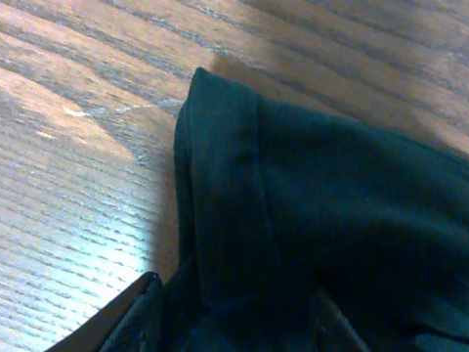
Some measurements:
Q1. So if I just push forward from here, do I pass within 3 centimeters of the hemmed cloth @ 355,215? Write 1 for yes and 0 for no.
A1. 0

